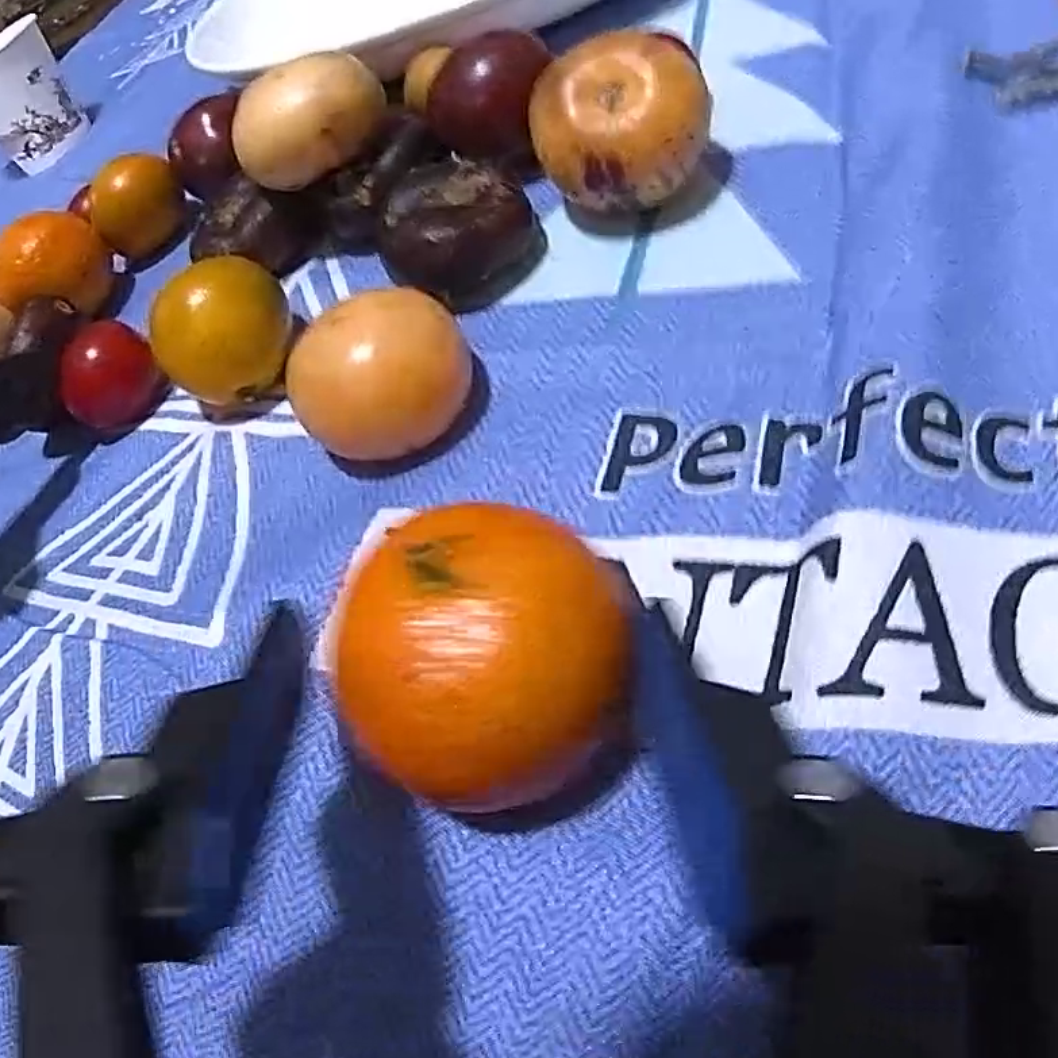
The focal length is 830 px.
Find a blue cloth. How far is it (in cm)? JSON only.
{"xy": [441, 1028], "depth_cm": 9.8}
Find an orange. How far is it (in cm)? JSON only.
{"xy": [479, 633], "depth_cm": 10.2}
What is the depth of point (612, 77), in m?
0.18
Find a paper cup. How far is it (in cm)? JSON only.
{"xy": [12, 89], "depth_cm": 40.2}
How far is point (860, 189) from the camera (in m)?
0.17
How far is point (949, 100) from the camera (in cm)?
17.9
